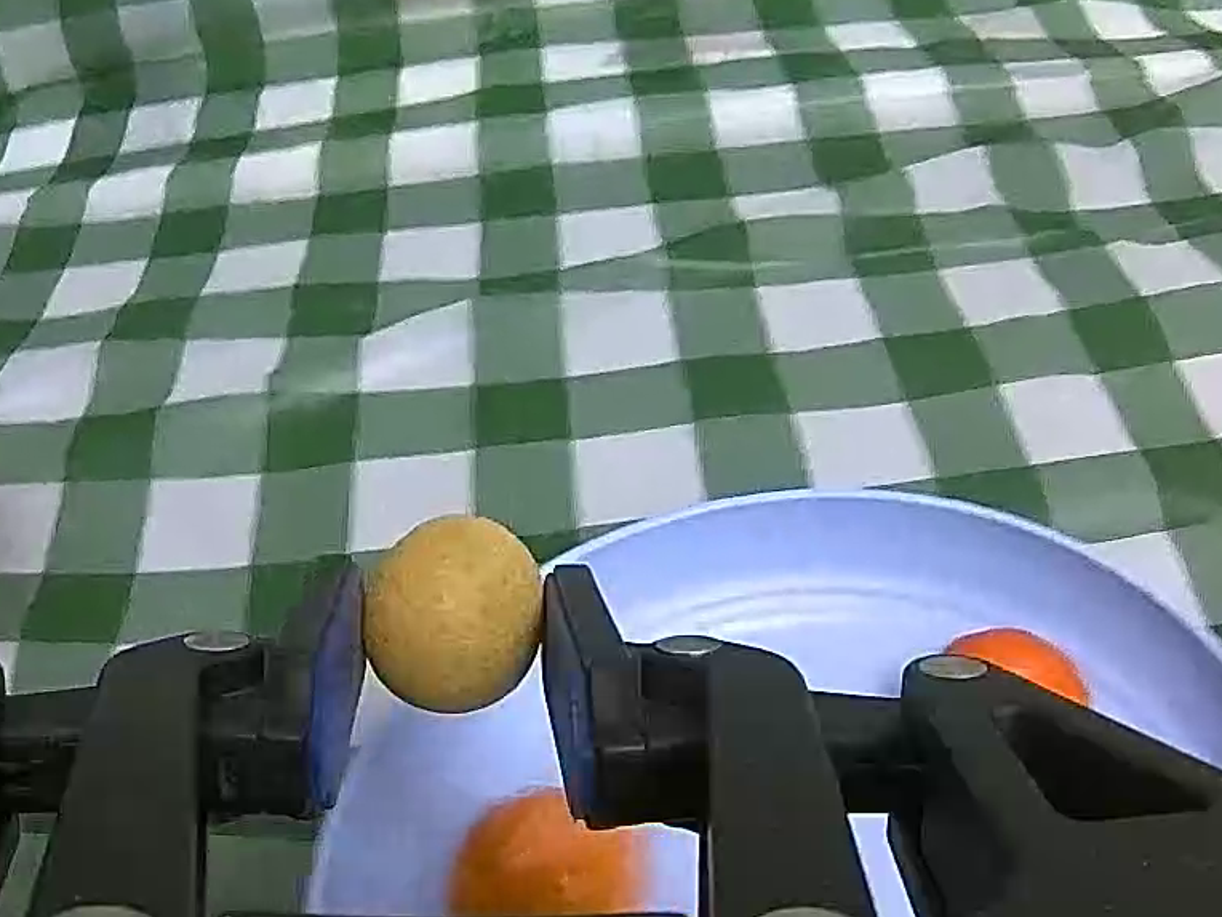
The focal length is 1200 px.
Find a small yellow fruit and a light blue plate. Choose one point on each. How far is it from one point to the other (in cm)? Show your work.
Small yellow fruit: pixel (451, 597), depth ≈ 13.2 cm
Light blue plate: pixel (851, 583), depth ≈ 26.1 cm
Difference in the image plane ≈ 9.7 cm
Depth difference = 26.1 − 13.2 = 12.9 cm
Total distance = √(difference in the image plane² + depth difference²) = √(9.7² + 12.9²) = 16.1 cm
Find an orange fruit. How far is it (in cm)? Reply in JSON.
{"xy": [531, 858], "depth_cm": 19.5}
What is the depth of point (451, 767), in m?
0.236
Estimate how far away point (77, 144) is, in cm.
50.6
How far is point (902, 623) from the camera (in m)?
0.252
